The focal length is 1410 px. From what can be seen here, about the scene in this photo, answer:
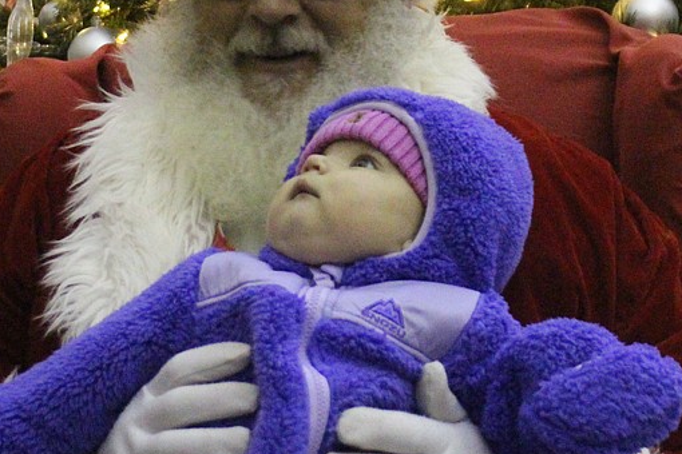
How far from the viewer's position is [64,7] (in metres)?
3.70

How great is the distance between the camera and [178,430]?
1.43m

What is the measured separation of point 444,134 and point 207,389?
0.39 m

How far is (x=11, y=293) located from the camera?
185 cm

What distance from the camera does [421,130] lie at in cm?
157

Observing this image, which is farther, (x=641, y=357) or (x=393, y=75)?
(x=393, y=75)

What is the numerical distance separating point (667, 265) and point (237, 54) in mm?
641

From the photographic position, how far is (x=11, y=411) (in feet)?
4.71

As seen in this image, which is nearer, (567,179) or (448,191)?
(448,191)

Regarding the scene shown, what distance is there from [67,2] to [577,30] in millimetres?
1794

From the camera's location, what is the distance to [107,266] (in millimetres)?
1753

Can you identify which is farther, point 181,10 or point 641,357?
point 181,10

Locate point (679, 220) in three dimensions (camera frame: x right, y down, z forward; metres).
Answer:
(0.50, -0.01, 2.11)

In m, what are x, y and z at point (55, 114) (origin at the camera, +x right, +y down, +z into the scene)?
(-0.46, -0.18, 2.25)

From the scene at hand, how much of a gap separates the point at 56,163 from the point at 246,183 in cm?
28

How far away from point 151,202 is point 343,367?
49cm

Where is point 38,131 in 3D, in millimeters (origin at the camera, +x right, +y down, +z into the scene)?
(-486, -154, 2235)

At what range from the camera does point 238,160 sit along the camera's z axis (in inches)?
74.4

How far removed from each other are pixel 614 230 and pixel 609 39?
0.51 m

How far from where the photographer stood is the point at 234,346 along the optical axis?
1.46 meters

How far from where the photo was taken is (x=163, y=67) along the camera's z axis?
6.60 feet
